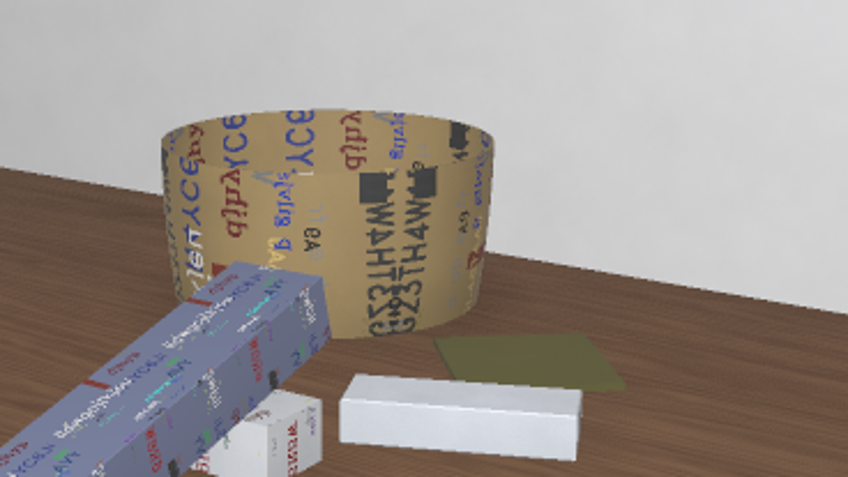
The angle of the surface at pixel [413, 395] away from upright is 88 deg.
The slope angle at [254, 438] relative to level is 90 deg.
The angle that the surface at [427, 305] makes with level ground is 83 deg.
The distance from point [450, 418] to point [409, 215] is 17.5 centimeters.
